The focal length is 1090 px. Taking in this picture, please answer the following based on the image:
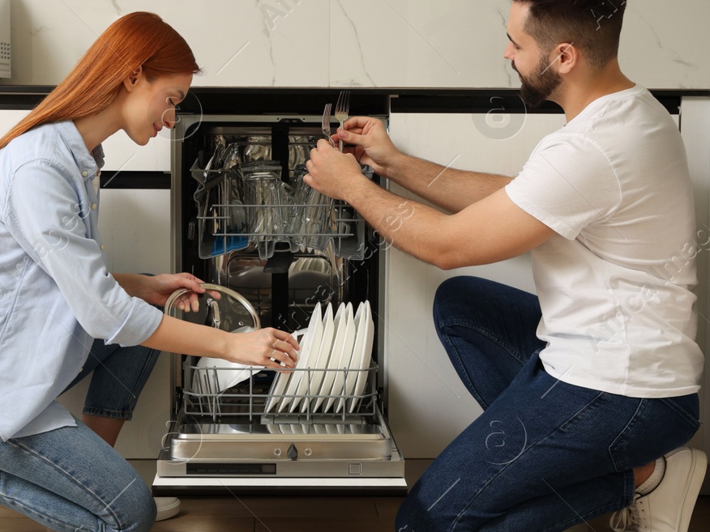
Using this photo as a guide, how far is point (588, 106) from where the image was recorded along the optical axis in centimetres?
200

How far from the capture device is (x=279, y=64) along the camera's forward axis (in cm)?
272

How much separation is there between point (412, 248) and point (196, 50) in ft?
3.16

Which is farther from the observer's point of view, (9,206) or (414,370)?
(414,370)

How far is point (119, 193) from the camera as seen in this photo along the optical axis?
2.35 m

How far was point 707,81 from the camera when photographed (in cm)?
276

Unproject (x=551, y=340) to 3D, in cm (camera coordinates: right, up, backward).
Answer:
(37, -14, -207)

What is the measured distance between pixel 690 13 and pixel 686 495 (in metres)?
1.27

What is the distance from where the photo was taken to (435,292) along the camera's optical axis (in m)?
2.38

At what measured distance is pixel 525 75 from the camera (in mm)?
2099

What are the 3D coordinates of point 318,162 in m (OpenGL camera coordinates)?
(-0.07, 0.21, -2.15)

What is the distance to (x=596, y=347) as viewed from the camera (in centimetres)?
199

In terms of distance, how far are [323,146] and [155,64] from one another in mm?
364

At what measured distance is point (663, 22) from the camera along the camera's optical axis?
275cm

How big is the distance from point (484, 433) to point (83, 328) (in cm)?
78

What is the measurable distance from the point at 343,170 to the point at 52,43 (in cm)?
104

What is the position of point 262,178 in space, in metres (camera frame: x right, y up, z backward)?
(-0.20, 0.19, -2.30)

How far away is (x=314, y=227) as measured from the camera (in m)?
2.31

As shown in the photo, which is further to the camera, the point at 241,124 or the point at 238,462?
the point at 241,124

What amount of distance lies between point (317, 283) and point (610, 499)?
2.83 ft
